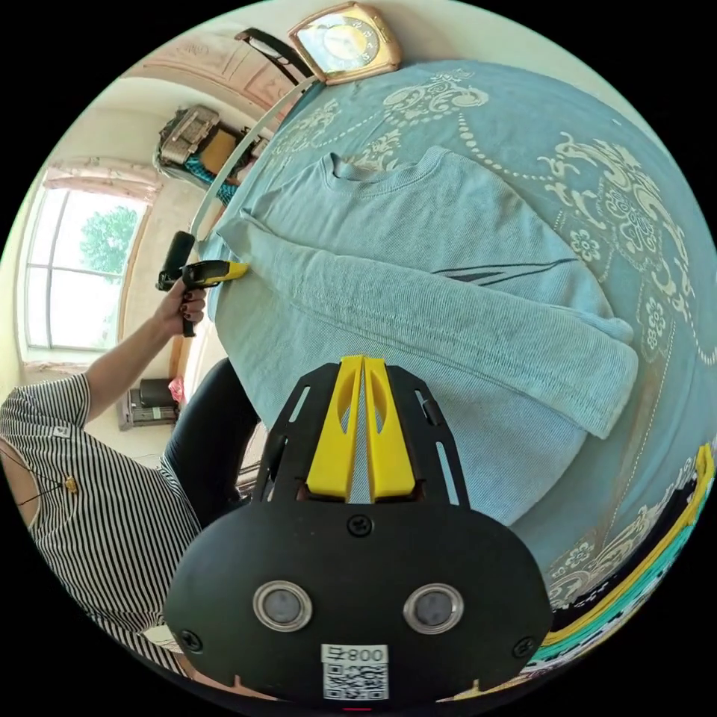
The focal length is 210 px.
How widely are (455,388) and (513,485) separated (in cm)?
11.8

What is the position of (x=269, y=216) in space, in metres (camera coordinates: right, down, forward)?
(-0.212, -0.344, 0.386)

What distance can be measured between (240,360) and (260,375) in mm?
72

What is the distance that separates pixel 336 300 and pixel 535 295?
23.2 centimetres

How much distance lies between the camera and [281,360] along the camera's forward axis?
29.3 cm

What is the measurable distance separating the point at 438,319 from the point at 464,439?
0.13 m

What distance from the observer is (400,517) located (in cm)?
4.7

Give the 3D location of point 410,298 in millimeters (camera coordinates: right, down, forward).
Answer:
(53, -74, 220)

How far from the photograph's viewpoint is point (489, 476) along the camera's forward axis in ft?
0.57

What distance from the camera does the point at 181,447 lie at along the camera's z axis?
0.38m

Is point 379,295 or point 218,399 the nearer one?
point 379,295

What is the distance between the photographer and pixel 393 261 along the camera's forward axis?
0.23 m

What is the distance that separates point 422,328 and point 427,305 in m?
0.03

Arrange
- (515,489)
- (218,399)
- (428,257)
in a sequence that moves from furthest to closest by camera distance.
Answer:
(218,399)
(428,257)
(515,489)

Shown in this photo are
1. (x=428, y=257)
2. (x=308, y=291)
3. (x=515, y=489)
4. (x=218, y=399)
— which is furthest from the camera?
(x=218, y=399)

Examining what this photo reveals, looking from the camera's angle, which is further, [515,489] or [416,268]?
[416,268]

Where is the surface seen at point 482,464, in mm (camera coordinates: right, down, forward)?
(123, 101, 179)

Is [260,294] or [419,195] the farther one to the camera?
[260,294]

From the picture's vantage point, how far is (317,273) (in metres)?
0.29

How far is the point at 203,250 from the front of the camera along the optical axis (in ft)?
2.10

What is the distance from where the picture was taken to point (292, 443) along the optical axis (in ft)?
0.23

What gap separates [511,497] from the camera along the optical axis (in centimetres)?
15.1

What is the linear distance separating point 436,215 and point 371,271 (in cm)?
11.0
